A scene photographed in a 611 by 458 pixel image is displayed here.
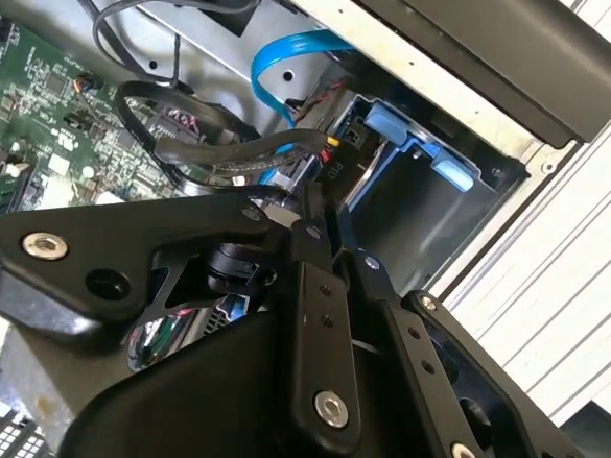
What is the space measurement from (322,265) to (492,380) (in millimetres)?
48

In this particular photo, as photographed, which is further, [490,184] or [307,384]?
[490,184]

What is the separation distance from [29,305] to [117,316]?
0.044 ft

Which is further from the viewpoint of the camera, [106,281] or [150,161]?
[150,161]

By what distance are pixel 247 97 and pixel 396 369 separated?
0.25 meters

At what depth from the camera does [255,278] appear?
0.364 ft

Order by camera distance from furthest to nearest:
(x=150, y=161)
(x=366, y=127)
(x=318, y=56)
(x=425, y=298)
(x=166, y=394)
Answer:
(x=150, y=161)
(x=318, y=56)
(x=366, y=127)
(x=425, y=298)
(x=166, y=394)

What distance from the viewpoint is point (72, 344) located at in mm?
67

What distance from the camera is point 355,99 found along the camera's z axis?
154 mm

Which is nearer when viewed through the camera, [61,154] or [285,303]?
[285,303]

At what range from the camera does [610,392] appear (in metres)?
0.49

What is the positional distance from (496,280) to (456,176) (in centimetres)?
22.7

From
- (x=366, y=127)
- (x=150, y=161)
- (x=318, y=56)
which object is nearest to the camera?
(x=366, y=127)

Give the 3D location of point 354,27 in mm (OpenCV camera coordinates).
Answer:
(16, -65, 132)

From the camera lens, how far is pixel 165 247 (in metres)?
0.09

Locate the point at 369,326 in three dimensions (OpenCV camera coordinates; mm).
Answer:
(16, 24, 103)

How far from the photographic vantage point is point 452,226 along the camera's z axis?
181mm

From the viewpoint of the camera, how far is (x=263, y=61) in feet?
0.48

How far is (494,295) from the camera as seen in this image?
0.35 metres

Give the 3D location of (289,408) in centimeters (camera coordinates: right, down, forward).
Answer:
(-0.2, 2.8, 6.4)

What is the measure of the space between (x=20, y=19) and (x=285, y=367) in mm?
335

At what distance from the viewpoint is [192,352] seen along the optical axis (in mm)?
73

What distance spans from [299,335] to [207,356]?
0.056ft
